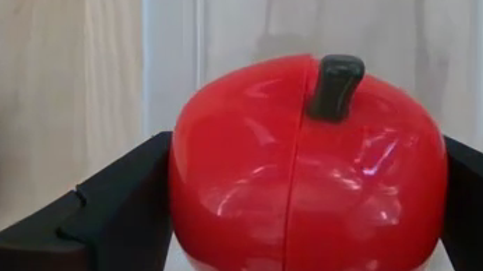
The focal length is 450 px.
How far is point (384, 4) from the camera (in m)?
0.188
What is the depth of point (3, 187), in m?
0.192
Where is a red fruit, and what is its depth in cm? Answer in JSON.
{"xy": [310, 166], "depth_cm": 7.9}
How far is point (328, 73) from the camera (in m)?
0.080
